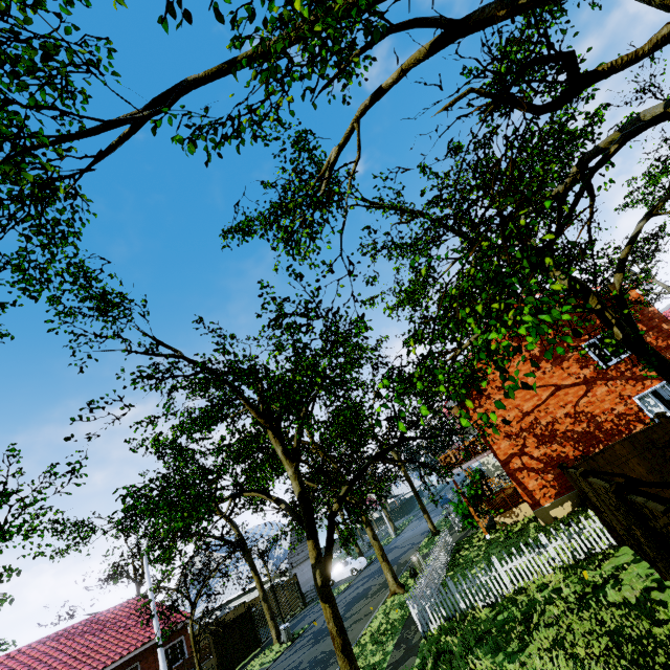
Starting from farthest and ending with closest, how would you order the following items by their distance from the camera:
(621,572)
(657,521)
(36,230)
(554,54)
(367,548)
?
(367,548)
(621,572)
(36,230)
(657,521)
(554,54)

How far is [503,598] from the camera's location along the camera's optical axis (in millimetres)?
10500

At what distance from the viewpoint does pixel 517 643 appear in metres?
8.34

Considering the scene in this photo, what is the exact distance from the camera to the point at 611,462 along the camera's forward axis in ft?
35.2

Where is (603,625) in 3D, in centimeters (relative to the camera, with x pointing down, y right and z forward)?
(620, 573, 715)

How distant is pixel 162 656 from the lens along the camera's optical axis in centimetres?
1538

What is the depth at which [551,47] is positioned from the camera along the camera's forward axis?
138 inches

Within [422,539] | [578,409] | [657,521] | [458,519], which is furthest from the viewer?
[422,539]

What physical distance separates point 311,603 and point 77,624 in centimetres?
1754

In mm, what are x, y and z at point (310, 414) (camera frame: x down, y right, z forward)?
(2365, -736, 10023)

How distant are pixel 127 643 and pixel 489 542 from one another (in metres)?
24.4

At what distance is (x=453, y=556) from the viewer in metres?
18.9

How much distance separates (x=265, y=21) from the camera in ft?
14.4

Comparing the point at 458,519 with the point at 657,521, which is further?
the point at 458,519

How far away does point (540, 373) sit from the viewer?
16.9m

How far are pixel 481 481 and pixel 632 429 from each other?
24.5 meters

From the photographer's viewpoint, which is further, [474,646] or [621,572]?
[474,646]

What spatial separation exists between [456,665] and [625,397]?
43.9 ft

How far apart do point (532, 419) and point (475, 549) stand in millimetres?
7817

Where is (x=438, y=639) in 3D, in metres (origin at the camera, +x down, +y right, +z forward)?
(9.99, 3.39, 11.00)

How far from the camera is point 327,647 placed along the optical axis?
16.5 meters

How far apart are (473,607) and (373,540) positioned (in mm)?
9835
